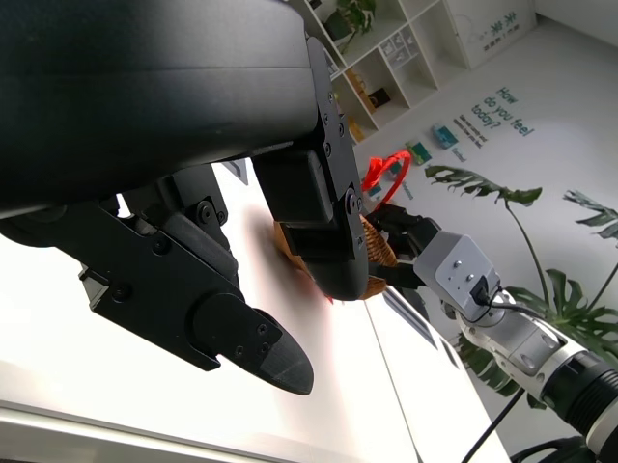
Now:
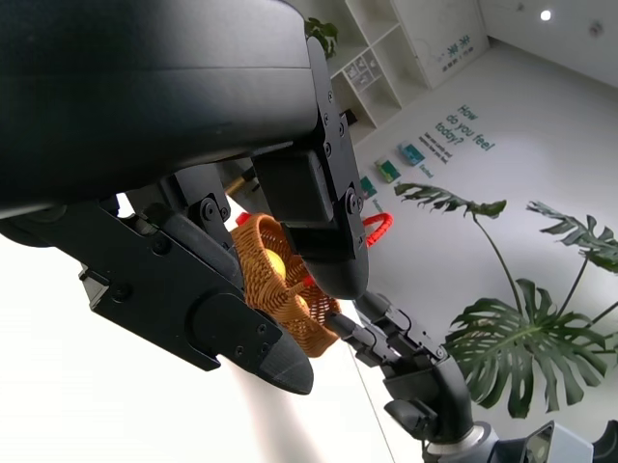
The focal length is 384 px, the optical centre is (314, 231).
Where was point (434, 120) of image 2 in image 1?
[470, 102]
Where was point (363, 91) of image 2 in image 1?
[398, 69]
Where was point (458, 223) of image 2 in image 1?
[488, 209]
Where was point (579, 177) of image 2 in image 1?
out of view
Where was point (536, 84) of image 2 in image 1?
[585, 66]
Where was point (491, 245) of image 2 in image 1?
[522, 233]
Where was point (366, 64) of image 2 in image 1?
[403, 40]
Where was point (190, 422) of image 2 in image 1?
[217, 374]
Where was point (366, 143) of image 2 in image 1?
[398, 123]
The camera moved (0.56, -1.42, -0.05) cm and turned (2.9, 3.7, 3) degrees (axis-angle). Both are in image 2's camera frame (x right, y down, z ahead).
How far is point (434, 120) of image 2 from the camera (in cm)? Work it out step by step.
Same point in image 1: (470, 102)
Lens distortion: small
With the camera's turn undone = (470, 102) rotated by (-2.9, -3.7, -3) degrees = (434, 119)
Shift in y = 119 − 120 = -1 px, too small to triangulate
Estimated depth ≈ 329.2 cm
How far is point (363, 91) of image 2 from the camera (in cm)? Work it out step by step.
Same point in image 1: (398, 69)
Lens distortion: small
With the camera's turn undone = (398, 69) rotated by (-2.9, -3.7, -3) degrees = (363, 90)
Shift in y = 90 − 91 = -1 px, too small to triangulate
Estimated depth ≈ 348.3 cm
